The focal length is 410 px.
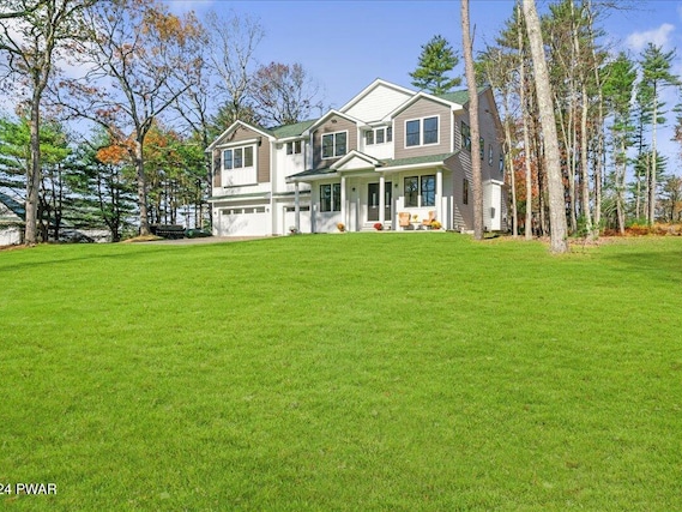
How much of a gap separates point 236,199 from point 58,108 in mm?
11300

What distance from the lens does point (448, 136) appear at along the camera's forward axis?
19234 mm

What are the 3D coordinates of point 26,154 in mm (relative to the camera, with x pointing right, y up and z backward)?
(-20751, 6748, -27924)

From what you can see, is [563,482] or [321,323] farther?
[321,323]

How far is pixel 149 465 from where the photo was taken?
2.97 metres

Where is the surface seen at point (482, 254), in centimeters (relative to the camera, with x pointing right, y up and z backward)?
(375, 3, -1091)

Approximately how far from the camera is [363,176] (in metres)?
20.9

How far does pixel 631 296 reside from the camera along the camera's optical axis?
6.47m

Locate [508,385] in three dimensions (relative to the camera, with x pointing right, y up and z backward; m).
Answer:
(1.59, -1.22, -3.89)

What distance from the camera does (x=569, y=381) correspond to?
12.8 feet

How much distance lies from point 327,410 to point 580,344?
10.2 feet

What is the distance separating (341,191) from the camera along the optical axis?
21.7 m

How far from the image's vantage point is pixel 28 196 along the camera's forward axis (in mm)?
20883

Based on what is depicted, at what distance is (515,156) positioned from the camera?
106 feet

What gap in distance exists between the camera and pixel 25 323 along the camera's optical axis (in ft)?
20.2

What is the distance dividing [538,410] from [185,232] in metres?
29.5

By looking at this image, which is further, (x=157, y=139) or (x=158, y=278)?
(x=157, y=139)

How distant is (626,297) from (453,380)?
4169mm

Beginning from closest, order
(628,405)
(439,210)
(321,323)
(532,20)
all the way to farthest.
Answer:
(628,405) < (321,323) < (532,20) < (439,210)

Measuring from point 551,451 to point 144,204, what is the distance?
26615 mm

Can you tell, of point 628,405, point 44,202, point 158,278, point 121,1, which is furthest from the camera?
point 44,202

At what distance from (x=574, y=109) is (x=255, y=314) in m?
21.9

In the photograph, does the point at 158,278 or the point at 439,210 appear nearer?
the point at 158,278
